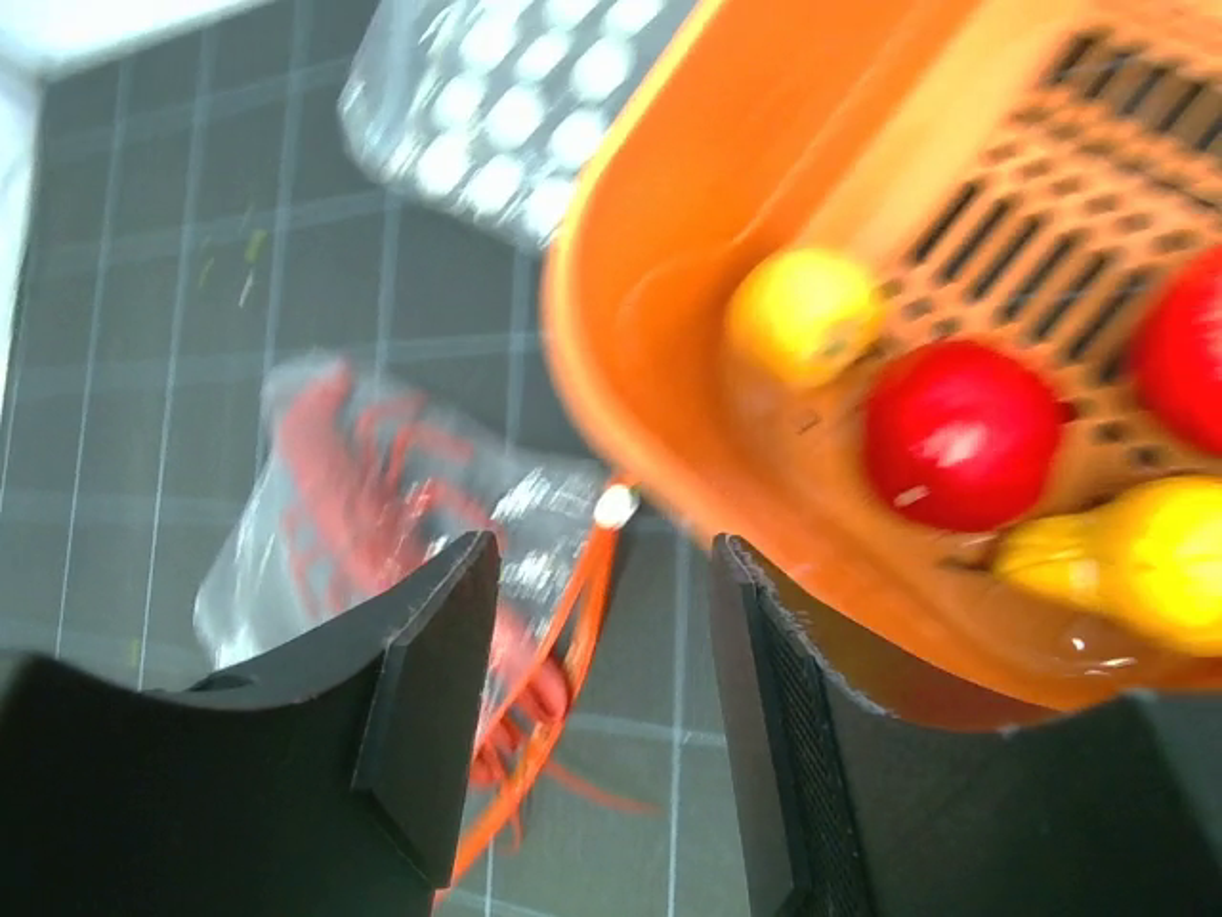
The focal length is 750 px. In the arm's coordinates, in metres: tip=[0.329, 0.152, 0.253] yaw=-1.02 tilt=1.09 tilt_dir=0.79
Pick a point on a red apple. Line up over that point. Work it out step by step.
Red apple: at (961, 421)
Going straight down, the gripper lands at: (815, 568)
Offset right in the image ≈ 0.070 m
Offset up in the image ≈ 0.049 m
Image right, in the arm's axes = (cos(yaw), sin(yaw)) = (cos(-1.02), sin(-1.02)) = (0.523, -0.852)
Image up, in the arm's axes = (-sin(yaw), cos(yaw)) = (0.852, 0.523)
Move = offset right · image right + offset up · image up = 0.070 · (0.523, -0.852) + 0.049 · (0.852, 0.523) = (0.078, -0.034) m
Goal = tip + move = (0.329, 0.152) + (0.078, -0.034) = (0.407, 0.118) m
Length of the move = √(0.078² + (-0.034)²) = 0.085 m
Already lined up (within 0.02 m)? 0.085 ≥ 0.02, so no
